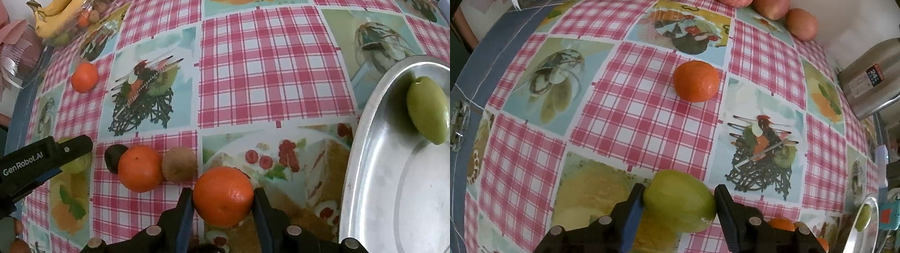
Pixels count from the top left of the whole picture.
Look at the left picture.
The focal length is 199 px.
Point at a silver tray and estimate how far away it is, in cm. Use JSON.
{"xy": [370, 121], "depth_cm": 8.7}
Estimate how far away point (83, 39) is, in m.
0.26
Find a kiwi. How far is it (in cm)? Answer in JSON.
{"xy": [179, 164], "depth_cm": 12.6}
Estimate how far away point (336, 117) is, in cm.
12.2
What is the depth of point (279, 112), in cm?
13.5
